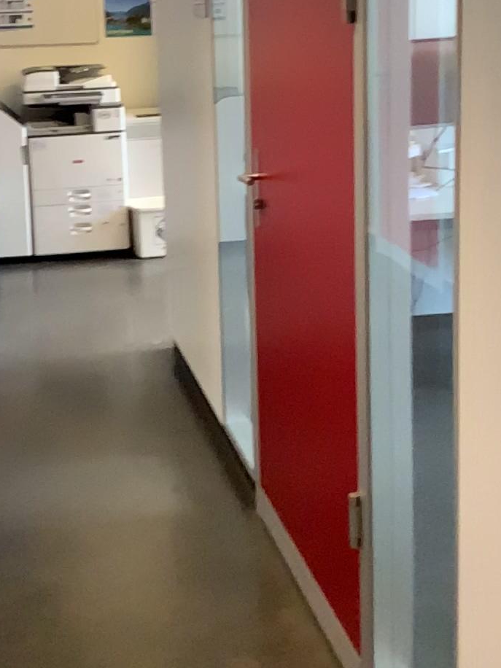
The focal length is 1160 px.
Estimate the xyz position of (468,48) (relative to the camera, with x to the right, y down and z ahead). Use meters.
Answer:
(0.33, -0.44, 1.76)

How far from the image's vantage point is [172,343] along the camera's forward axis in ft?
16.4

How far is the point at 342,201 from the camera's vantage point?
2.50 meters

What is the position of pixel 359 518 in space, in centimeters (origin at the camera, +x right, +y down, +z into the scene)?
(24, 40, 269)

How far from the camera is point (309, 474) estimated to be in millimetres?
2891

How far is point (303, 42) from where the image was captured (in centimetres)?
259

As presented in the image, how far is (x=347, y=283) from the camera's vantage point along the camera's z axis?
2533mm

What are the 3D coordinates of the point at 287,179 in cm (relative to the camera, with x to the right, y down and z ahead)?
(9, -37, 278)

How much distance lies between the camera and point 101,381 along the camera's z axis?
478cm

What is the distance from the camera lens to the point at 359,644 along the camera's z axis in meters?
2.81

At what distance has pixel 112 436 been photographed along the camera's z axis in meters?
4.23

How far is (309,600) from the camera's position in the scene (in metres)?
3.04
